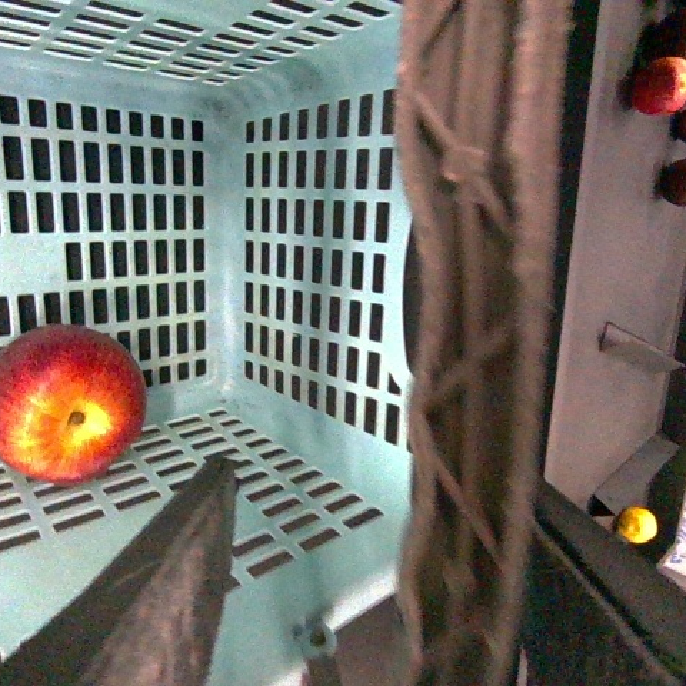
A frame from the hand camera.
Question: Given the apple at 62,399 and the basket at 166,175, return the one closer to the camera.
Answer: The apple.

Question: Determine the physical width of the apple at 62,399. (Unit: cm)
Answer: About 7.8 centimetres.

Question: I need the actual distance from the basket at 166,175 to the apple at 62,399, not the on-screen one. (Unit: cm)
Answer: About 14.9 centimetres.

